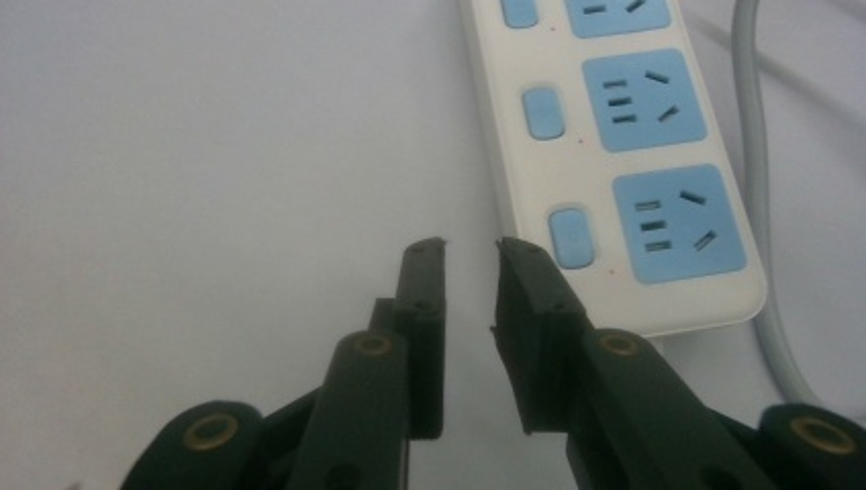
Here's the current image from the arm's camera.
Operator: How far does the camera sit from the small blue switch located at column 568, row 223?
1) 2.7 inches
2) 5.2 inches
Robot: 2) 5.2 inches
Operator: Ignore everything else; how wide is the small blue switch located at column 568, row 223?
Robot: 0.4 inches.
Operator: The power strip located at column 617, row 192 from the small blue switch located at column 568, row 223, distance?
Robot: 0.7 inches.
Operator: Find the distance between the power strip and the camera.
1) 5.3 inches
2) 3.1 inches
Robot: 1) 5.3 inches
